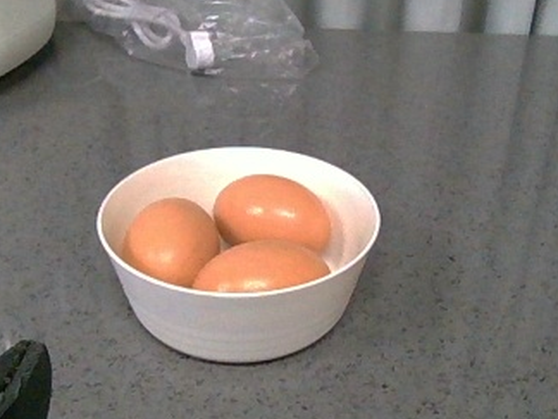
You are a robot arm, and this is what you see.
How far into the scene is the spot at pixel 307,119, counting from the camera? (Unit: inches) Leave out the unit.
=> 19.7
Is the egg at 271,211 nearer the camera than the spot at pixel 78,412, or is it the reverse? Write "missing" for anything that's not in the picture.
=> spot at pixel 78,412
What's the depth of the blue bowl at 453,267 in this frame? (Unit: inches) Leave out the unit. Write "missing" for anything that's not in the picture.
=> missing
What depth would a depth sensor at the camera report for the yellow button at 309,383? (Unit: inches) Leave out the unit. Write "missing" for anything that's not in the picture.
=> missing
